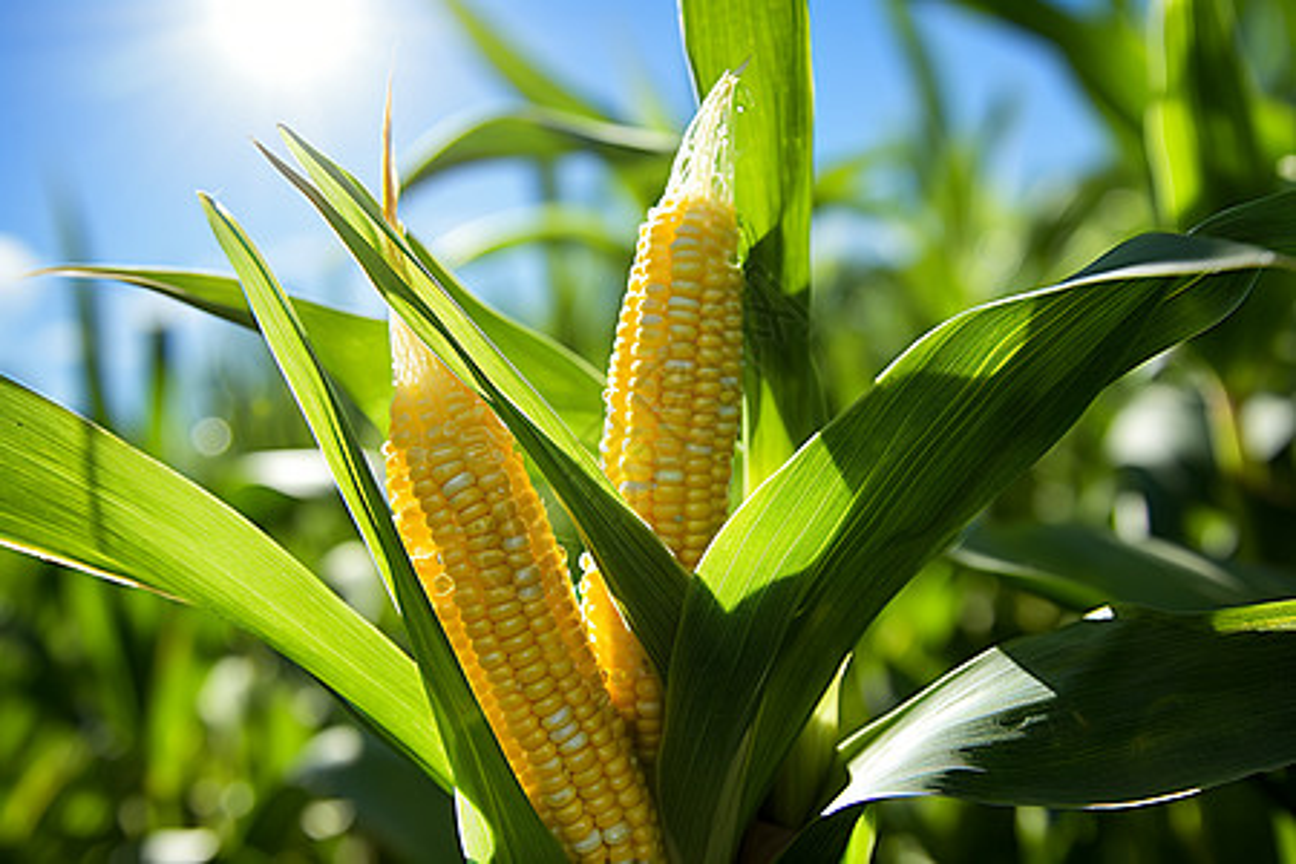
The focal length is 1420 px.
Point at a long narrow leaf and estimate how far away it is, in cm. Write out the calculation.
Location: (505, 393)
Edges: (286, 133), (678, 617)
Size in pixels = √((678 - 286)² + (617 - 133)²) = 623 px
Actual size ≈ 16.0 cm
Distance from the camera = focal length × actual size / size in pixels = 1420 × 16.0 / 623 = 36.5 cm
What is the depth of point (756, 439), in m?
0.451
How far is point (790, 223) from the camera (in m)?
0.437
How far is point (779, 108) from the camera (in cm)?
43.1
